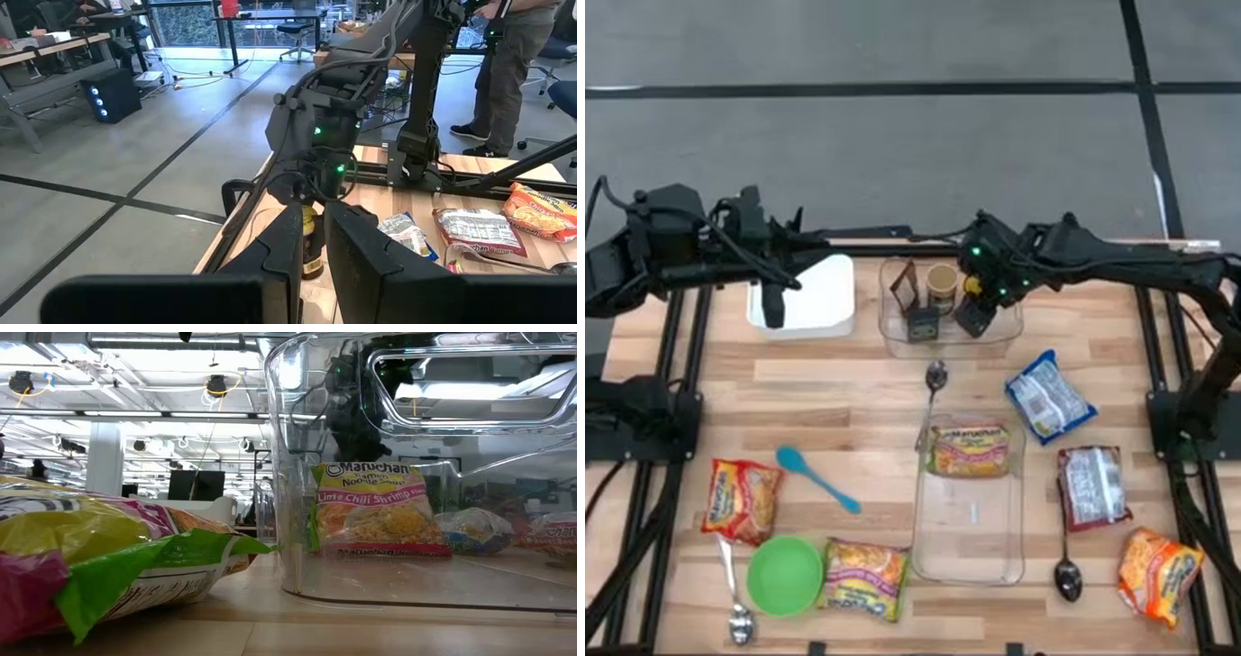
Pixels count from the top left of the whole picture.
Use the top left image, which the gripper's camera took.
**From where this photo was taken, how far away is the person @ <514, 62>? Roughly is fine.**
That's 172 centimetres.

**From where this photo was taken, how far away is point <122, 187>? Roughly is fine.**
That's 225 centimetres.

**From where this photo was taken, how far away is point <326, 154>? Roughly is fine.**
That's 35 centimetres.

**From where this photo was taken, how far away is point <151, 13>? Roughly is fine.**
That's 483 centimetres.

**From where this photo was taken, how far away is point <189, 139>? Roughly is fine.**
That's 283 centimetres.

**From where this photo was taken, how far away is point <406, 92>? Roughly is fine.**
That's 289 centimetres.

